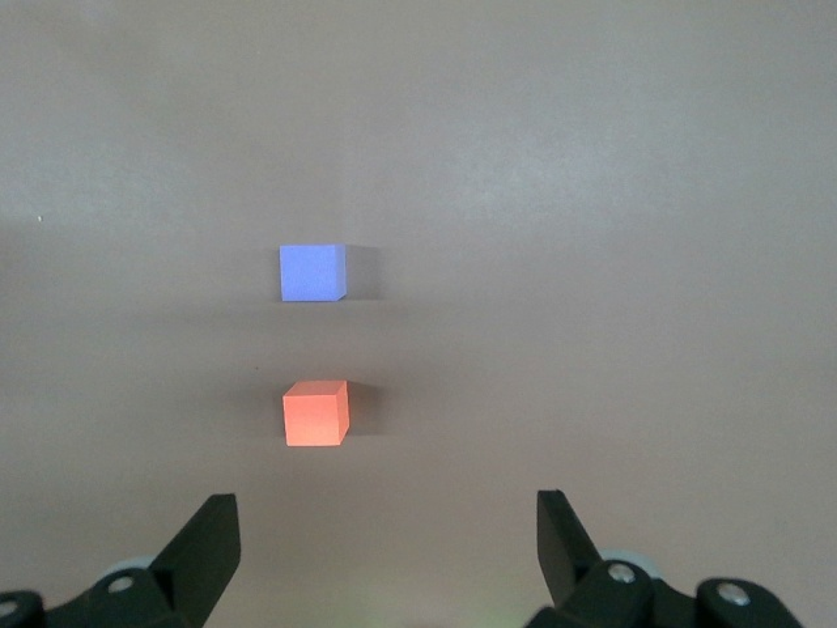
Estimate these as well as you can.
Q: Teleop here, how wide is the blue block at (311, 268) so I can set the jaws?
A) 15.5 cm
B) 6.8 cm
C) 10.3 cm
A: B
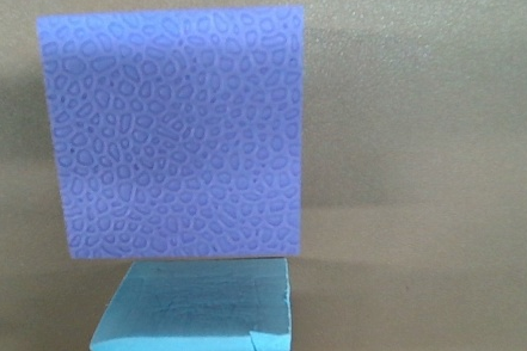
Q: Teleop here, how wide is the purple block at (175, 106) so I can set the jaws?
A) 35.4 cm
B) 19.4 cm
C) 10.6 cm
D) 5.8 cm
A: D
